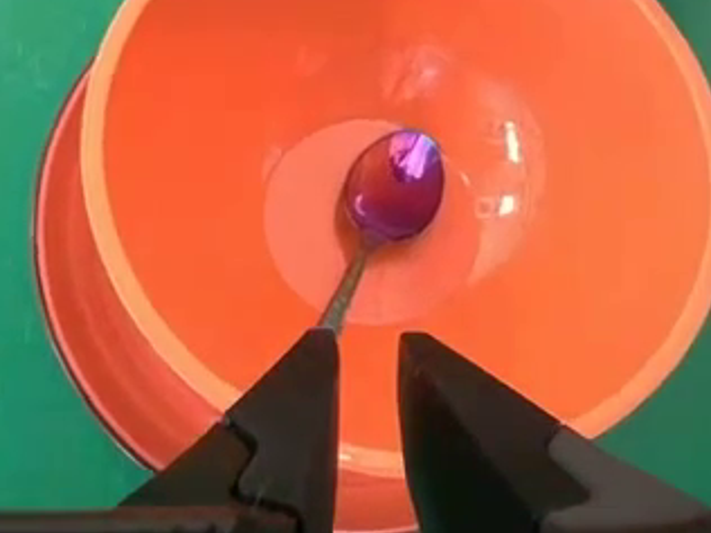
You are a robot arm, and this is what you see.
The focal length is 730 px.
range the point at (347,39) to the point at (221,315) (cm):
15
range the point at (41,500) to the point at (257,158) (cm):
18
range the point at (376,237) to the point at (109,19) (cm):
19
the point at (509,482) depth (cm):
7
